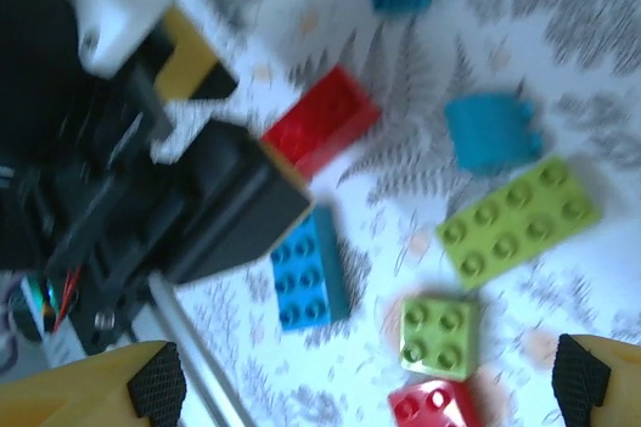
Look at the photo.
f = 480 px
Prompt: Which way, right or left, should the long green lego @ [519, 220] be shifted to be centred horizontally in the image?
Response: left

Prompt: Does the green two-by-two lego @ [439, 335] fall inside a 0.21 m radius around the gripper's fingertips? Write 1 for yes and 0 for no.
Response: 1

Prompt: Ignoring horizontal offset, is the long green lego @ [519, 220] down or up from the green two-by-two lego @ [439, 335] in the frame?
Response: up

